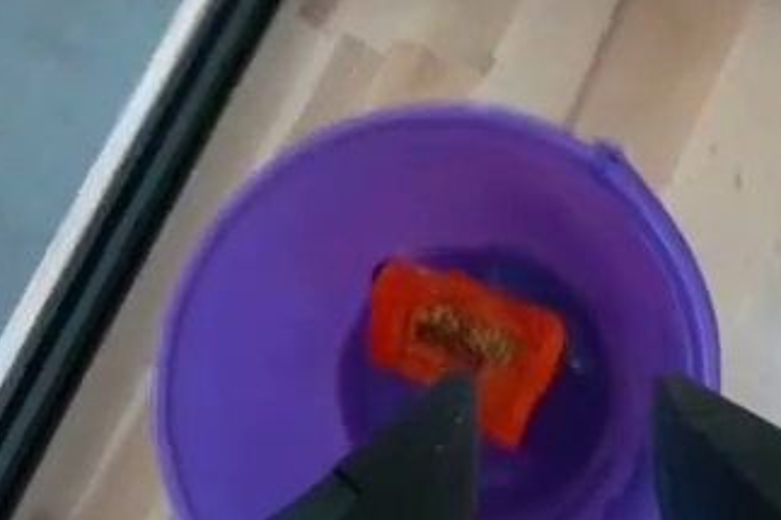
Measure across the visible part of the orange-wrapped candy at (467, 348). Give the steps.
True size ≈ 7.4 cm
Opposite edges: (370, 300), (546, 388)
Size in the image = √((546 − 370)² + (388 − 300)²) = 197 px
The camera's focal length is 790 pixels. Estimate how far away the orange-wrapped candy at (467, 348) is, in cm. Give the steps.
Distance from the camera = focal length × true size ÷ size in the image = 790 × 7.4 ÷ 197 = 29.7 cm
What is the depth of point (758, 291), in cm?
31.0
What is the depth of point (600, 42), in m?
0.330
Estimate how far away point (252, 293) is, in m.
0.235
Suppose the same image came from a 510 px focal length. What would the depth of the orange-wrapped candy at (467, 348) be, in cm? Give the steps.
Distance from the camera = focal length × true size ÷ size in the image = 510 × 7.4 ÷ 197 = 19.2 cm
